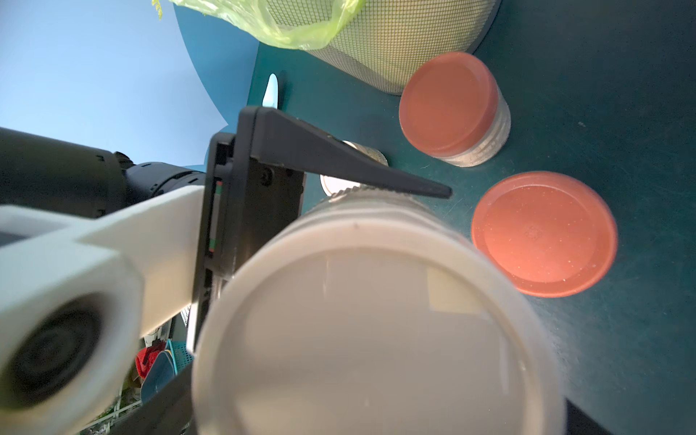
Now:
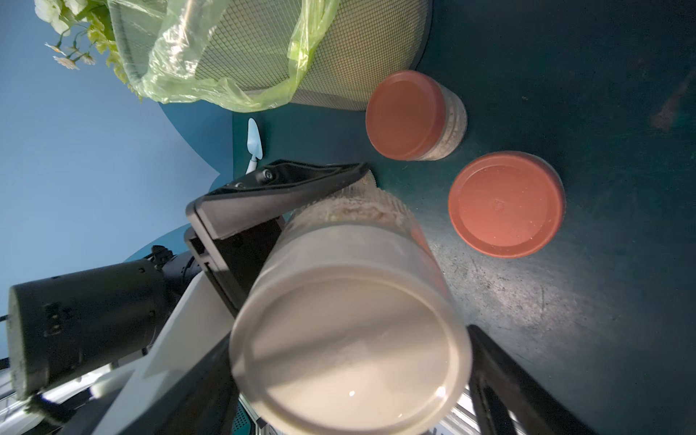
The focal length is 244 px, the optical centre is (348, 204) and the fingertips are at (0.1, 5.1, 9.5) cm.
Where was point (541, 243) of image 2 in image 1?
[576, 288]
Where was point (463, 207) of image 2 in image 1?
[490, 224]
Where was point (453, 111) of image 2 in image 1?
[501, 116]
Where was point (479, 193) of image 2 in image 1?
[514, 213]
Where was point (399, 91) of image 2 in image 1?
[450, 74]
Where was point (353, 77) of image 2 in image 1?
[396, 50]
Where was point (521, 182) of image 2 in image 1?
[570, 213]
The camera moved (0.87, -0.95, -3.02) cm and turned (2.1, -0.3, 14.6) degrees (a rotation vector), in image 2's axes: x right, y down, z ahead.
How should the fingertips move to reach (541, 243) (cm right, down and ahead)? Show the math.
In image 1: (576, 288)
Lens distortion: small
With the camera's turn undone = (576, 288) rotated by (-2.1, 0.3, -14.6) degrees = (596, 237)
Parallax in x = 596 - 541 = 55 px
Pixels from centre = 596 - 348 = 248 px
Depth = (focal length * move right - pixels from centre * move ahead) / parallax = (244 * 0.87 - 248 * (-3.02)) / 55 = (212.28 - (-748.96)) / 55 = 961.24 / 55 = 17.5 cm
Right of the camera ~ 13.9 cm
Down from the camera ~ 2.6 cm
From the fingertips = (right, down, depth) - fingertips = (13.9, 2.6, 17.5) - (0.1, 5.1, 9.5) = (13.8, -2.5, 8.0) cm
Between the fingers? no
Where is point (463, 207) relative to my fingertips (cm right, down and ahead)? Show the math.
In image 1: (490, 224)
Lens distortion: small
With the camera's turn undone = (490, 224) rotated by (-2.1, 0.3, -14.6) degrees = (493, 196)
Parallax in x = 493 - 463 = 30 px
Pixels from centre = 493 - 348 = 145 px
Depth = (focal length * move right - pixels from centre * move ahead) / parallax = (244 * 0.87 - 145 * (-3.02)) / 30 = (212.28 - (-437.9)) / 30 = 650.18 / 30 = 21.7 cm
Right of the camera = (x - centre x) * depth / focal length = (463 - 348) * 21.7 / 244 = 10.2 cm
Down from the camera = (y - centre y) * depth / focal length = (207 - 204) * 21.7 / 244 = 0.3 cm
From the fingertips = (right, down, depth) - fingertips = (10.2, 0.3, 21.7) - (0.1, 5.1, 9.5) = (10.1, -4.8, 12.2) cm
Between the fingers? no
